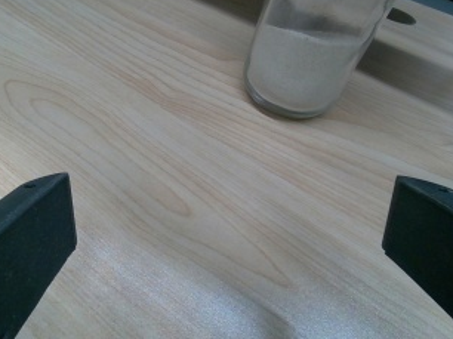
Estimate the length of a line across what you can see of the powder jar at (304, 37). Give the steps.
Actual size: about 4.3 cm
Edge pixels: (258, 23), (361, 56)
Size in the image = sqrt((361 - 258)^2 + (56 - 23)^2) = 108 px
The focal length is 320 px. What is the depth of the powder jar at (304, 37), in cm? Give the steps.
Distance from the camera = focal length * actual size / size in the image = 320 * 4.3 / 108 = 12.7 cm
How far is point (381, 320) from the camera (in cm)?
9.1
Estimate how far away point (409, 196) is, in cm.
6.0
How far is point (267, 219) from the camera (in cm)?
10.8
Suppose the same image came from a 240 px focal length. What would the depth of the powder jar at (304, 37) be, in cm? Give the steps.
Distance from the camera = focal length * actual size / size in the image = 240 * 4.3 / 108 = 9.6 cm
